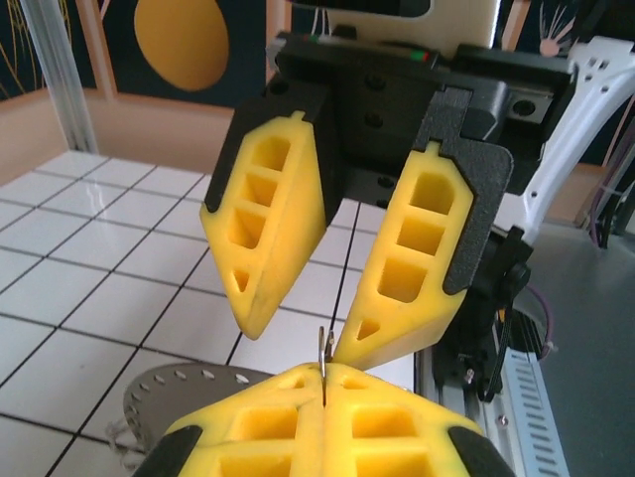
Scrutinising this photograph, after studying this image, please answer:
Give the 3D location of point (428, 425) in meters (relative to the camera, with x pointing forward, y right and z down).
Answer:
(0.064, 0.019, 0.031)

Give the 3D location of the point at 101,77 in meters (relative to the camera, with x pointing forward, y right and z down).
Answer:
(0.761, -0.419, -0.320)

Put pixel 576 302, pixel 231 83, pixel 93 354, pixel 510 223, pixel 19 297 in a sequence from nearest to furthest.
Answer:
pixel 510 223 < pixel 93 354 < pixel 19 297 < pixel 576 302 < pixel 231 83

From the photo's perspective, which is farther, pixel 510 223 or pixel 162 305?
pixel 162 305

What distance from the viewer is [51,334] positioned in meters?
0.430

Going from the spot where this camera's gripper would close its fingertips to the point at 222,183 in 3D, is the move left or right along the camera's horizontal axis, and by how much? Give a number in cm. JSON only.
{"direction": "left", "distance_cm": 2.9}

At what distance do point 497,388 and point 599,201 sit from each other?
430mm

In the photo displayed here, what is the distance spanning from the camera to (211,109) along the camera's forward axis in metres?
0.752

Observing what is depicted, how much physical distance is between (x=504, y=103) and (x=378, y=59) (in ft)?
0.127

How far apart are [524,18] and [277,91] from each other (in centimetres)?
52.9

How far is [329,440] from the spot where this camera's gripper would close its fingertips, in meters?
0.033

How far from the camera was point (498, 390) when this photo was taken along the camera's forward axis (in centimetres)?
41.2

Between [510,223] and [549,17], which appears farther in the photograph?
[549,17]

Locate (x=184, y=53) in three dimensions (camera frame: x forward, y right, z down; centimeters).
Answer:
(70.4, -23.8, -33.8)

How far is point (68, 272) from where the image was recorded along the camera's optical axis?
50.9cm

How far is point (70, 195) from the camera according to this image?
657mm

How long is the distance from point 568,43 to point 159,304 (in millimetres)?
608

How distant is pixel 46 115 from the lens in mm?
761

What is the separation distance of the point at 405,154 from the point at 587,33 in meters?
0.360

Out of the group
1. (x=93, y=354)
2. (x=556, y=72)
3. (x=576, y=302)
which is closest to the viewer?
(x=556, y=72)

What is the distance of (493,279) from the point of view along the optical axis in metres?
0.389

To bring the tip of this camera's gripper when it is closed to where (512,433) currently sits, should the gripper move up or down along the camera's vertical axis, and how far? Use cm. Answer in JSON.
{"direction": "down", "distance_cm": 15.4}

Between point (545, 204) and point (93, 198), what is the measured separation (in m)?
0.660

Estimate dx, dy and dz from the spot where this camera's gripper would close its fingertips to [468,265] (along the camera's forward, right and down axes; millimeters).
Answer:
(3, 37, -28)

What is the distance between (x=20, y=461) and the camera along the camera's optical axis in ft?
1.073

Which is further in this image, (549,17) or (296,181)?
(549,17)

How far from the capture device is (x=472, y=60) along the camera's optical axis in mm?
115
